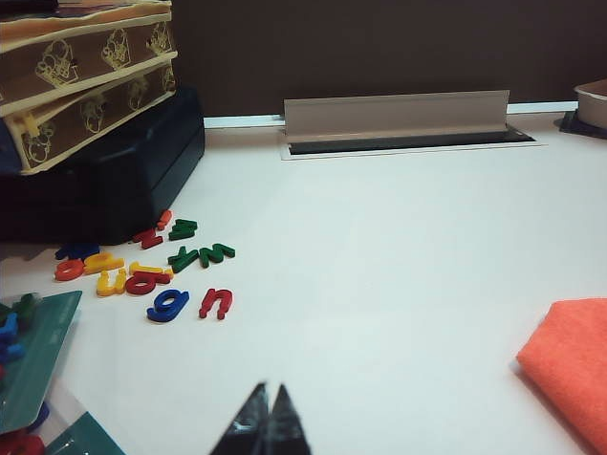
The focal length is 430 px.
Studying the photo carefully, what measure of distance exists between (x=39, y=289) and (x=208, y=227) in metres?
0.155

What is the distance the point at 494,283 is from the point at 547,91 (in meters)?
0.538

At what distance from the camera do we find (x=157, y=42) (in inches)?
18.66

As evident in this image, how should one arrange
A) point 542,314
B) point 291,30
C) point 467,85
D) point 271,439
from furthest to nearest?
point 467,85
point 291,30
point 542,314
point 271,439

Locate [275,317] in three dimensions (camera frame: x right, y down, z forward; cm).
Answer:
(-2.1, 6.9, 33.0)

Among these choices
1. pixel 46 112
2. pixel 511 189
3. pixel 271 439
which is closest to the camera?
pixel 271 439

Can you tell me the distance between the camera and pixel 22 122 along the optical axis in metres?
0.336

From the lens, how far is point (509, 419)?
0.830ft

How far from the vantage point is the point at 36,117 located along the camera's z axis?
0.346 meters

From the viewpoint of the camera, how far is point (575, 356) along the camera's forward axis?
27.3 cm

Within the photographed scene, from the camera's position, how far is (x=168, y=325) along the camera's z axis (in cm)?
32.6

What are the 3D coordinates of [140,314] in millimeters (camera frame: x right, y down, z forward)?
(-125, 67, 336)

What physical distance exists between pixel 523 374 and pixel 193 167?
17.33 inches

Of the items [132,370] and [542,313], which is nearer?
[132,370]

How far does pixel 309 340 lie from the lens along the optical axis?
0.309 meters

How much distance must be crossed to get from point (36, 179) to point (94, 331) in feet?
0.501

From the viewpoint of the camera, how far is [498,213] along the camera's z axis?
46.1 cm

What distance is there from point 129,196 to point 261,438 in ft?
0.851

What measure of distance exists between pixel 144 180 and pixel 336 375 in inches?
10.22

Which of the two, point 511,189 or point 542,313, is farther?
point 511,189

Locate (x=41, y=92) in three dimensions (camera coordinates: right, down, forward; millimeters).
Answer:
(-204, -106, 344)

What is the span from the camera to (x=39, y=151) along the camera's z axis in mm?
360

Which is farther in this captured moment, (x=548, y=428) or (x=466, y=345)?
(x=466, y=345)
